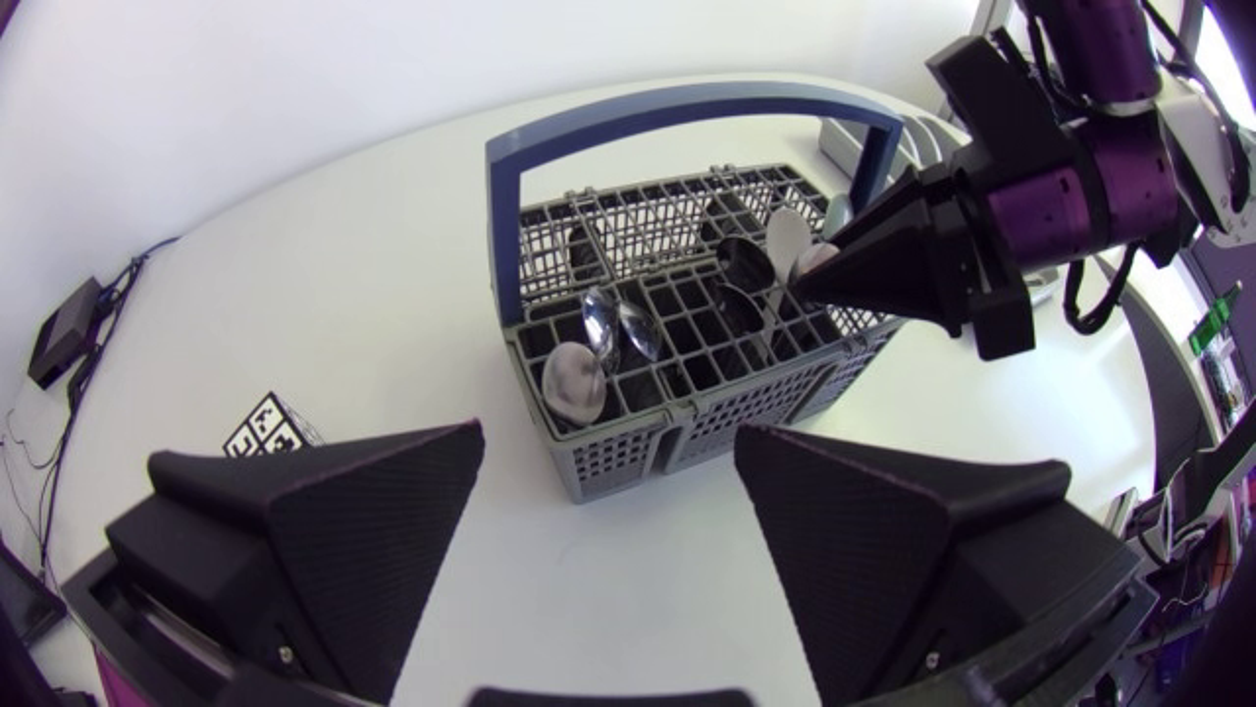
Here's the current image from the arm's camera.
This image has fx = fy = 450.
For a 1 cm opening, is the spoon seen at column 574, row 376 narrow enough? Write 1 for yes and 0 for no. 0
which is nearer, the blue handle or the spoon seen at column 574, row 376 The blue handle
